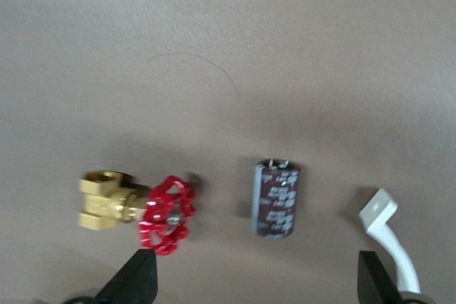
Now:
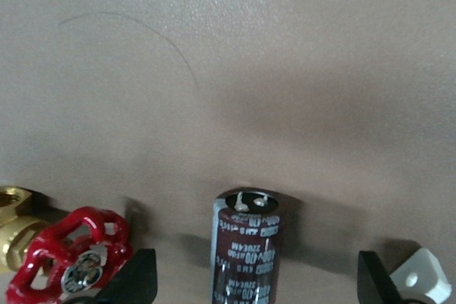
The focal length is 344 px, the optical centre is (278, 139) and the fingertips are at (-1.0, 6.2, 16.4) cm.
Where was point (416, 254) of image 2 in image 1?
[377, 193]
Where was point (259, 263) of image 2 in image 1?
[287, 199]
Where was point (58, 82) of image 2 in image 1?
[145, 97]
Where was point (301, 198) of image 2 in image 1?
[307, 163]
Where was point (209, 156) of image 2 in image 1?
[247, 141]
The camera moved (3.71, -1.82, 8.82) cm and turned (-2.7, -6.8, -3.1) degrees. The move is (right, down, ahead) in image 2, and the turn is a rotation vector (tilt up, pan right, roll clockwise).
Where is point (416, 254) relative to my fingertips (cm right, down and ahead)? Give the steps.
Same point in image 1: (377, 193)
Lens distortion: small
With the camera's turn undone = (377, 193) rotated by (2.7, 6.8, 3.1) degrees = (419, 185)
Parallax in y = 185 - 254 = -69 px
Pixels from centre = 185 - 139 = 46 px
Depth = (focal length * move down - pixels from centre * move ahead) / parallax = (344 * (-1.82) - 46 * 8.82) / (-69) = (-626.08 - 405.72) / (-69) = -1031.8 / (-69) = 15.0 cm
Right of the camera = (x - centre x) * depth / focal length = (416 - 278) * 15.0 / 344 = 6.0 cm
Down from the camera = (y - centre y) * depth / focal length = (254 - 139) * 15.0 / 344 = 5.0 cm
Offset = (right, down, depth) - fingertips = (6.0, 5.0, 15.0) - (-1.0, 6.2, 16.4) = (7.0, -1.2, -1.4) cm
Between the fingers? no
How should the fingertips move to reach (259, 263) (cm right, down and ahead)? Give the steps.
Same point in image 1: (287, 199)
Lens distortion: small
With the camera's turn undone = (287, 199) rotated by (2.7, 6.8, 3.1) degrees = (325, 184)
Parallax in y = 184 - 263 = -79 px
Pixels from centre = 184 - 139 = 45 px
Depth = (focal length * move down - pixels from centre * move ahead) / parallax = (344 * (-1.82) - 45 * 8.82) / (-79) = (-626.08 - 396.9) / (-79) = -1022.98 / (-79) = 12.9 cm
Right of the camera = (x - centre x) * depth / focal length = (259 - 278) * 12.9 / 344 = -0.7 cm
Down from the camera = (y - centre y) * depth / focal length = (263 - 139) * 12.9 / 344 = 4.7 cm
Offset = (right, down, depth) - fingertips = (-0.7, 4.7, 12.9) - (-1.0, 6.2, 16.4) = (0.3, -1.5, -3.5) cm
Between the fingers? no
